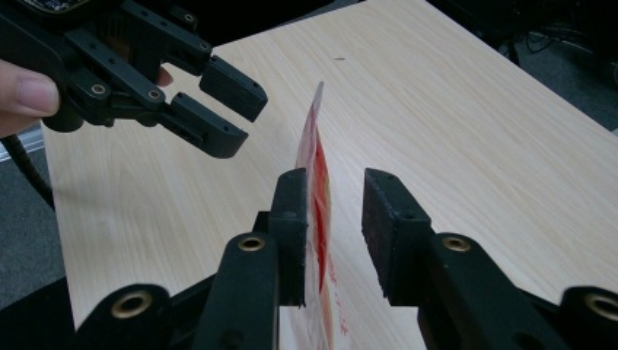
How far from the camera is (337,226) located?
31.0 centimetres

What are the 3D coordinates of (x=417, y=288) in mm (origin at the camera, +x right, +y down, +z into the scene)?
(27, 28, 79)

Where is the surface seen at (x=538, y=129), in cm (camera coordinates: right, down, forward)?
(28.1, -5.6, 38.4)

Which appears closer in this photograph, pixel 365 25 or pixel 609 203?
pixel 609 203

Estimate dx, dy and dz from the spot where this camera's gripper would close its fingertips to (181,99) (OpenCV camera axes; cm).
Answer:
(-7.0, -4.3, 4.1)

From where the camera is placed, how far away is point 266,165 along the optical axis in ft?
1.140

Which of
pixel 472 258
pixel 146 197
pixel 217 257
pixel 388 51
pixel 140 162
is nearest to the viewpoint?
pixel 472 258

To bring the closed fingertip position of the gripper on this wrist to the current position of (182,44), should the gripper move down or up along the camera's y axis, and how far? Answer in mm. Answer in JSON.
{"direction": "up", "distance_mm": 79}

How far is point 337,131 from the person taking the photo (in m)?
0.375

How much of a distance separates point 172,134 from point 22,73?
0.755ft

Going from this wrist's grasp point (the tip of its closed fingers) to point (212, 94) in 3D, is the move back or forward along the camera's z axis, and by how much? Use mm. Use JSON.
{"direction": "forward", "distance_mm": 79}

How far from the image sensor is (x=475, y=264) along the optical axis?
6.3 cm

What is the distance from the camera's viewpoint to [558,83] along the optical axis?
1.322m

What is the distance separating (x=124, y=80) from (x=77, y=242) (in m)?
0.228

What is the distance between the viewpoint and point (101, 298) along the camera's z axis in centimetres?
26.9

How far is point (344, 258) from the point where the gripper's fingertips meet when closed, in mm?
196

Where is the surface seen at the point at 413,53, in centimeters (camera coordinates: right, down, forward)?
(15.1, -17.5, 45.5)

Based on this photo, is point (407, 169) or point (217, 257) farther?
point (407, 169)

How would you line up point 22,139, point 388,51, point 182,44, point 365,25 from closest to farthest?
point 182,44 < point 388,51 < point 365,25 < point 22,139

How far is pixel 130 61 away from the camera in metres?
0.191

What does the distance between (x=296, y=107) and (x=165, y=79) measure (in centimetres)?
20.0

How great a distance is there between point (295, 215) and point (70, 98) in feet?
0.432

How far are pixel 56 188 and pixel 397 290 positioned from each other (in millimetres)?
375

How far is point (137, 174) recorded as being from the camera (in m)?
0.336

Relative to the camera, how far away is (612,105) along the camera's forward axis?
1.253 m

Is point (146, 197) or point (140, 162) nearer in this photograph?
point (146, 197)

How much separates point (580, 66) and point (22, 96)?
6.120 feet
